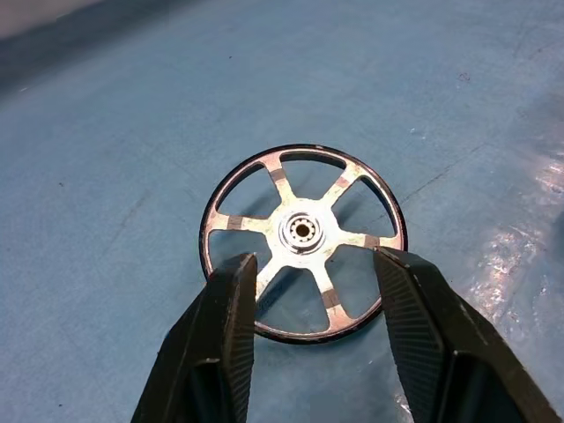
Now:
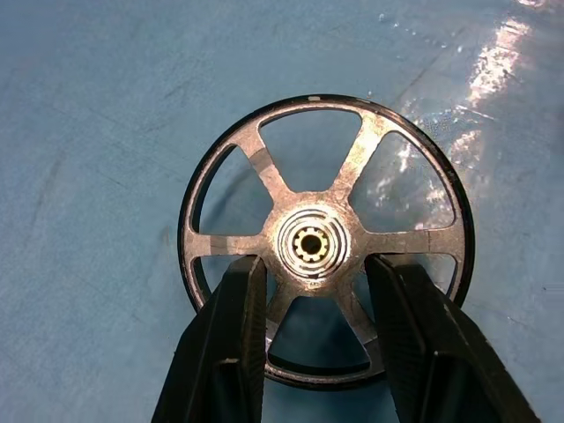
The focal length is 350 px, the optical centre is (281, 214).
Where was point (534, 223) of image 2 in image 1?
[521, 308]
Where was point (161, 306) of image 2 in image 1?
hidden
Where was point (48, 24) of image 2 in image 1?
[162, 104]
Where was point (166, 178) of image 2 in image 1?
hidden
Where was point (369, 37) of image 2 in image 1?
[400, 144]
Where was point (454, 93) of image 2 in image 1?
[462, 193]
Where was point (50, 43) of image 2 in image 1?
[160, 117]
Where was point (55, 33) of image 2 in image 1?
[165, 110]
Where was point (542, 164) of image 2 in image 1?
[533, 261]
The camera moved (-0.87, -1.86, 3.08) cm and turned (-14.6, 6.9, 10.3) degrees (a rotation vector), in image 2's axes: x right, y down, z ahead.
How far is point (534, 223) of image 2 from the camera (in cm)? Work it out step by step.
In image 1: (521, 308)
Lens distortion: small
Without the rotation = (521, 308) rotated by (14.6, -6.9, -10.3) degrees = (464, 177)
Disparity in x = 464 - 534 = -70 px
Pixels from centre = 464 - 281 = 183 px
Depth = (focal length * move right - pixels from centre * move ahead) / disparity = (350 * (-0.87) - 183 * 3.08) / (-70) = (-304.5 - 563.64) / (-70) = -868.14 / (-70) = 12.4 cm
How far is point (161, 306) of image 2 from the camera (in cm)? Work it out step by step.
In image 1: hidden, so can't triangulate
Estimated depth: about 12.8 cm
